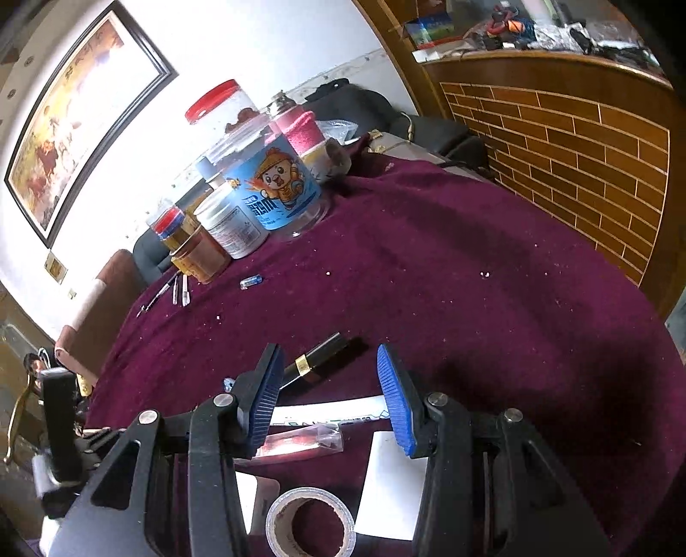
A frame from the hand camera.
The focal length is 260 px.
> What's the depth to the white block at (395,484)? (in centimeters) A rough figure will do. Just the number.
9
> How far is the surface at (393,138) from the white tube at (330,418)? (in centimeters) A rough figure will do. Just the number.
48
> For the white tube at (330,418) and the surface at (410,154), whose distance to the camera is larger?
surface at (410,154)
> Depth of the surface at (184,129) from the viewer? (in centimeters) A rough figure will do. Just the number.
123
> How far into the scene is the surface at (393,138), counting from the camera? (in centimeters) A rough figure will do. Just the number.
44
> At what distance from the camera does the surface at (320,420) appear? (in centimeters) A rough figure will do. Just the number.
15
